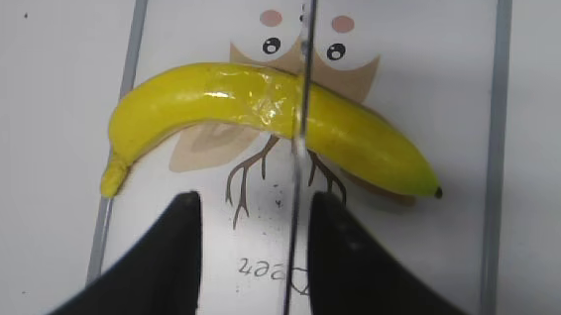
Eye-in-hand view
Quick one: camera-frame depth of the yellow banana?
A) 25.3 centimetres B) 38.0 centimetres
A
